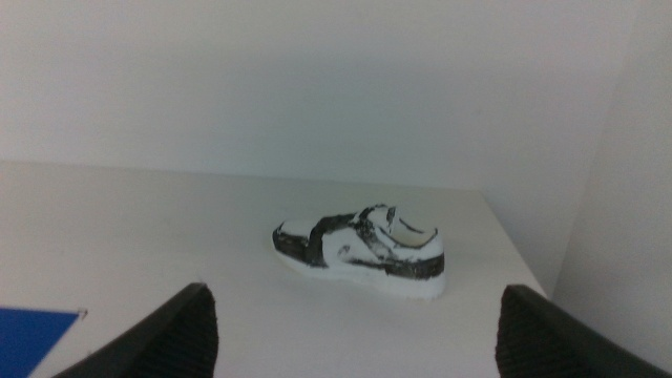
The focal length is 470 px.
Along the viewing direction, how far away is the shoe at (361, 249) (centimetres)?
Approx. 42.2 centimetres
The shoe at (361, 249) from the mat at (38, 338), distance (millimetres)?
Approx. 261 millimetres
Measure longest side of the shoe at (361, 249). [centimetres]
Approx. 16.4 centimetres
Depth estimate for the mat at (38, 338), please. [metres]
Approx. 0.353 metres
